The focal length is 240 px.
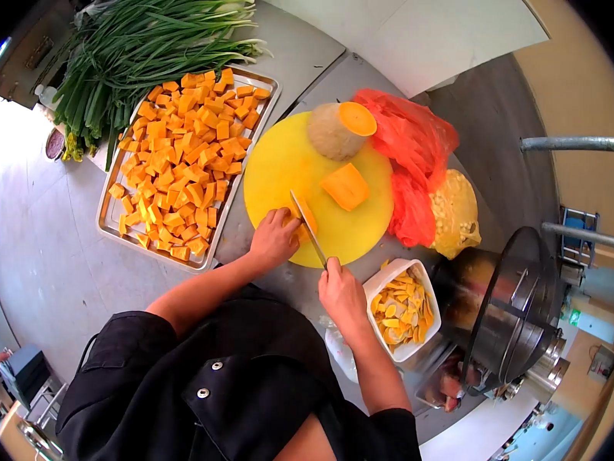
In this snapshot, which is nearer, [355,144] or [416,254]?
[355,144]

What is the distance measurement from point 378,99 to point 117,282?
1.678 m

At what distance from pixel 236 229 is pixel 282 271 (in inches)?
6.54

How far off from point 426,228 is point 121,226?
2.695 ft

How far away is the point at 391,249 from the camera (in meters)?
0.707

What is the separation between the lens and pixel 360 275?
0.688m

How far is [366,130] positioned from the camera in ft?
1.594

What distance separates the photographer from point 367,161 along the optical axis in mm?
605

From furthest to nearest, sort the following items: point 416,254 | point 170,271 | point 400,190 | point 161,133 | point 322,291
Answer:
point 170,271 → point 416,254 → point 400,190 → point 161,133 → point 322,291

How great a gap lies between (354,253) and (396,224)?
16.2 cm

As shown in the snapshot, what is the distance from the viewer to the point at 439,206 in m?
0.673

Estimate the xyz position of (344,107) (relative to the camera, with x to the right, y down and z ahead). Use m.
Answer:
(0.086, -0.282, 0.487)

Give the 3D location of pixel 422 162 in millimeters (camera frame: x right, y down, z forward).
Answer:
(328, -197, 599)

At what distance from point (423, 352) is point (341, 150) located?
0.939m

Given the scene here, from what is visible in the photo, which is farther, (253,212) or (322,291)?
(253,212)

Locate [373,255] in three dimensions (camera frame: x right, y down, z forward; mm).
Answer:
(199, 75, 691)

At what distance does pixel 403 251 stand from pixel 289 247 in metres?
0.413

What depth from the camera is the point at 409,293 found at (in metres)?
0.602

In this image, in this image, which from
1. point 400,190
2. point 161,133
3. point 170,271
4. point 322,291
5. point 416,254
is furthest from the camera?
point 170,271

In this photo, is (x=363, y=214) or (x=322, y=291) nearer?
(x=322, y=291)

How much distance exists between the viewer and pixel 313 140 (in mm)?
558

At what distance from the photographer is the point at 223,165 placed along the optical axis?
1.724 feet

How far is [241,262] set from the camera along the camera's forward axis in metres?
0.453
